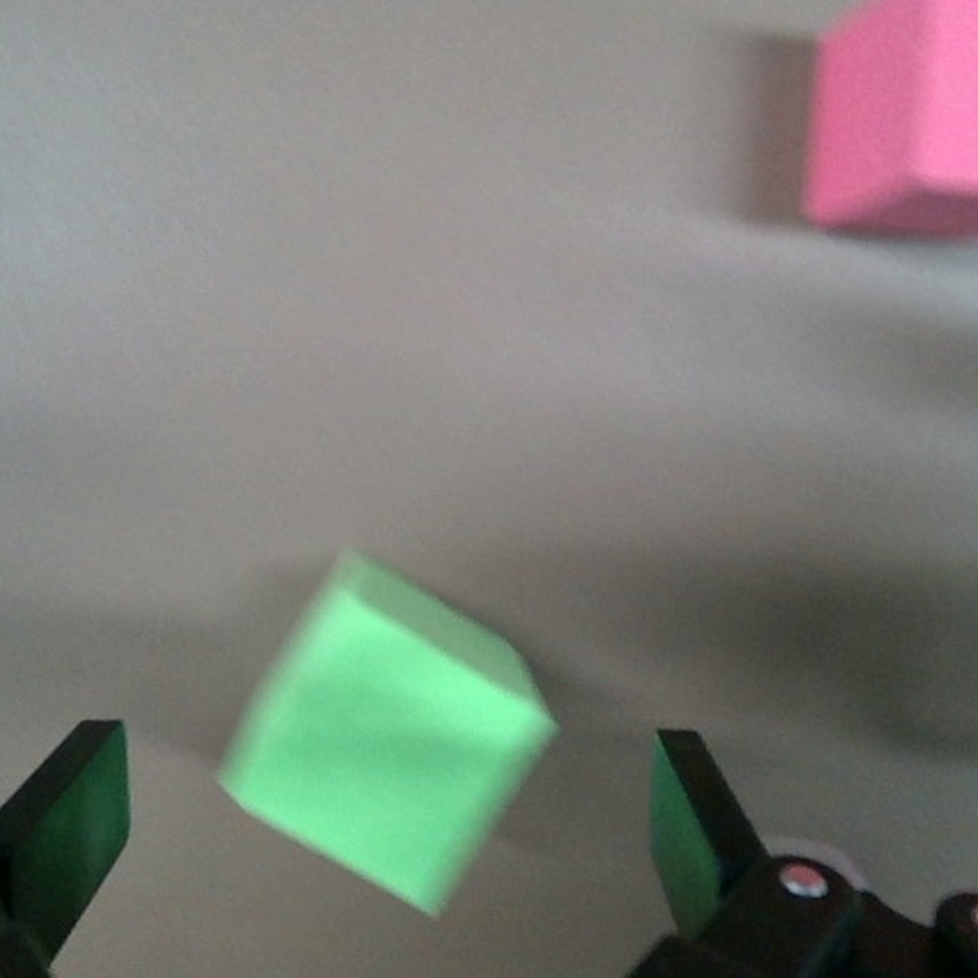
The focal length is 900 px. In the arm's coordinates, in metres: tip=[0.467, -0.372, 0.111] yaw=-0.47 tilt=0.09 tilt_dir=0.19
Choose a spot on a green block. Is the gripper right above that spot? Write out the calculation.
Green block: at (396, 726)
Where the gripper would land: (388, 679)
Offset right in the image ~ 0.002 m
Offset up in the image ~ -0.013 m
Image right, in the arm's axes = (cos(yaw), sin(yaw)) = (cos(-0.47), sin(-0.47)) = (0.892, -0.453)
Image up, in the arm's axes = (-sin(yaw), cos(yaw)) = (0.453, 0.892)
Move = offset right * image right + offset up * image up = 0.002 * (0.892, -0.453) + (-0.013) * (0.453, 0.892) = (-0.004, -0.013) m
New position = tip + move = (0.467, -0.372) + (-0.004, -0.013) = (0.463, -0.385) m
Length of the move = sqrt((-0.004)**2 + (-0.013)**2) = 0.014 m
Lined up (within 0.02 m)? 0.014 < 0.02, so yes
